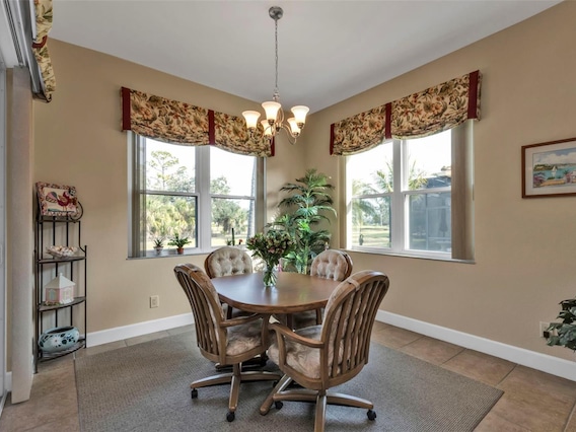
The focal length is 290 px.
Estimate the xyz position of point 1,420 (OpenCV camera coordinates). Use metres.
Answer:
(-1.81, 1.30, 1.89)

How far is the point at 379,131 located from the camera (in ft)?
11.9

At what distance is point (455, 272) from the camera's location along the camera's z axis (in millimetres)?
2952

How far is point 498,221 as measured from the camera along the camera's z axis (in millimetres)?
2663

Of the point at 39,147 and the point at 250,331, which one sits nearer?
the point at 250,331

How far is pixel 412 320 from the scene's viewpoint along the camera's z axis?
131 inches

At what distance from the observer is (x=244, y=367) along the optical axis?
2.46m

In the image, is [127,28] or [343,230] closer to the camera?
[127,28]

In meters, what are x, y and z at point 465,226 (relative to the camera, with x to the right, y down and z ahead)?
(1.85, 0.11, 2.94)

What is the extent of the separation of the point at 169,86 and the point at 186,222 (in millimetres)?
1658

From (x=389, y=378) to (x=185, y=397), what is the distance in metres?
1.57

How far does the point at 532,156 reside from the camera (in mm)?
2449

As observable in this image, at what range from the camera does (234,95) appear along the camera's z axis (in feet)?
13.3

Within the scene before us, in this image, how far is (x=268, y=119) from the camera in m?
2.38

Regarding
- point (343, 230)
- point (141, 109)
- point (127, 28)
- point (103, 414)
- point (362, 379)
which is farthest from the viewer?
point (343, 230)

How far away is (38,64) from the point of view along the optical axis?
201cm

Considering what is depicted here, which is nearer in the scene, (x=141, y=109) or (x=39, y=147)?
(x=39, y=147)

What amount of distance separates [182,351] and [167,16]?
3.04 metres

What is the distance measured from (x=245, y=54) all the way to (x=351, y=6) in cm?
120

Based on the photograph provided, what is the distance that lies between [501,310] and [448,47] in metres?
2.65

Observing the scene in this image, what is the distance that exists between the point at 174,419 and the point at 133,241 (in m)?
2.05

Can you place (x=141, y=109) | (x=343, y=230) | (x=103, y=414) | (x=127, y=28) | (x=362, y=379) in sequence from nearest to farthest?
(x=103, y=414) < (x=362, y=379) < (x=127, y=28) < (x=141, y=109) < (x=343, y=230)

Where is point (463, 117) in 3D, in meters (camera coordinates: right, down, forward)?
(1.75, -0.98, 2.81)
